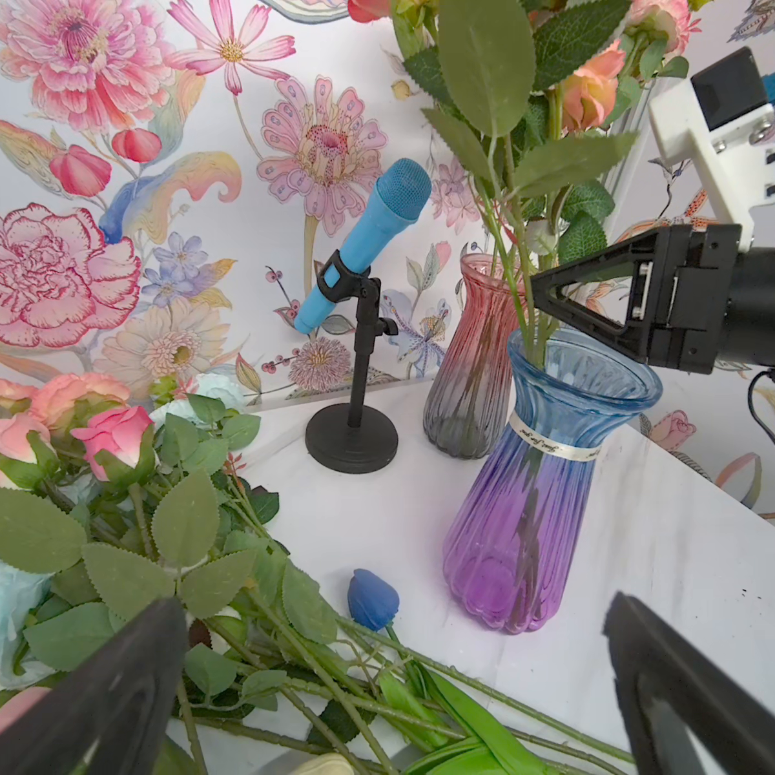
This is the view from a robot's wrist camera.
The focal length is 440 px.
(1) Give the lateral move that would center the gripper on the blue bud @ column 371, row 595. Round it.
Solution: 2 cm to the left
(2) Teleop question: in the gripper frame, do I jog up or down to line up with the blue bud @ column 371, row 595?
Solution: down
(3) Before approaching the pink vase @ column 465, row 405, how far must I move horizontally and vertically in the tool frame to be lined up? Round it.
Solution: 8 cm to the right; 17 cm down
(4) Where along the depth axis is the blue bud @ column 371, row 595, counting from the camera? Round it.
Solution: 33 cm
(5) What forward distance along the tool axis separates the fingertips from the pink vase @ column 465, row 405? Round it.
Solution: 38 cm
